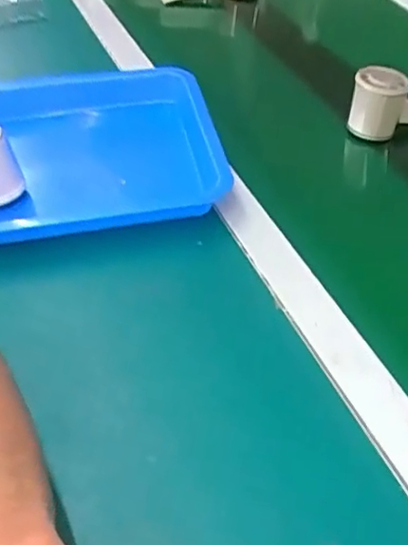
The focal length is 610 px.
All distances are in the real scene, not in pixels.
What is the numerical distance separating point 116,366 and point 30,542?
0.237 meters

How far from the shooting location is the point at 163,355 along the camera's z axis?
0.479 metres

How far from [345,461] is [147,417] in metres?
0.144

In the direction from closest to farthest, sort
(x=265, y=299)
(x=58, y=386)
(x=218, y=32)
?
(x=58, y=386) < (x=265, y=299) < (x=218, y=32)

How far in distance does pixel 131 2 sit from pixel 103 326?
2.798 ft

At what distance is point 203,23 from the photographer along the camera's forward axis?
1087 mm

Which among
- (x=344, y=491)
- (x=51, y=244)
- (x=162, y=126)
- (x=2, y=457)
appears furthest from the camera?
(x=162, y=126)

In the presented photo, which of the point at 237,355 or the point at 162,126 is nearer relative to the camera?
the point at 237,355

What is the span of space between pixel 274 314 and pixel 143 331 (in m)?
0.108

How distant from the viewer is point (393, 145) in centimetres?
72.5

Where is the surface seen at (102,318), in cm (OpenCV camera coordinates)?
(-8.4, 4.0, 52.0)

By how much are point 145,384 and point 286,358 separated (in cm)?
10.8

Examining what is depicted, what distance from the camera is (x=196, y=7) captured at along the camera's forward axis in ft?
3.599

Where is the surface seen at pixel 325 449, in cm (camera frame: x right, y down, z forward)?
(8.0, 11.6, 38.9)

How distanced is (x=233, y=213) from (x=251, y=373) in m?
0.204

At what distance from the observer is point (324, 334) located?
0.461 meters

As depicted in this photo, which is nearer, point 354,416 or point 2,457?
point 2,457

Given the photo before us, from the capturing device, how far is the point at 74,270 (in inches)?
21.92

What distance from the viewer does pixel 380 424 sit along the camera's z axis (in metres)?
0.406

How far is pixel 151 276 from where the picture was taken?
1.796ft

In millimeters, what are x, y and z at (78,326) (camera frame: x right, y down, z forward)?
(-103, 45, 514)

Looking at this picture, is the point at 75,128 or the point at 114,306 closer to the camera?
the point at 114,306

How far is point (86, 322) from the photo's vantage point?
0.517m
